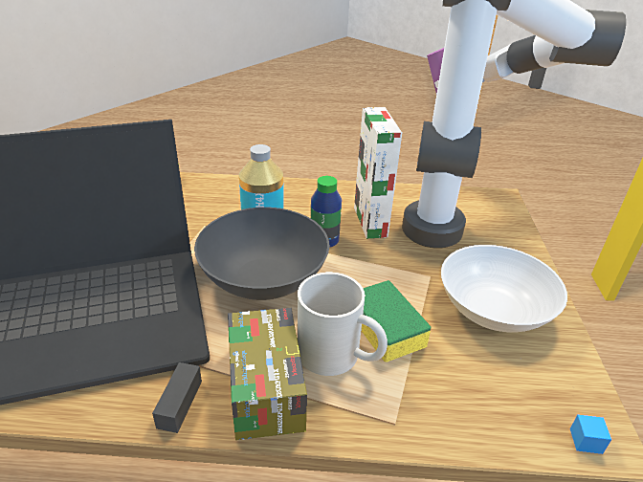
Can you tell if the sponge at column 394, row 320 is more than 100 cm away from the camera?
no
What distance is there between the bowl at column 261, row 251 and the surface at column 91, row 426?
33.9 cm
Tell me how far into the scene the bowl at column 261, row 251 sits, measured from the camera.
80.5 cm
Could you estimate how far the surface at column 623, row 476 is from the camera?
54.6 cm
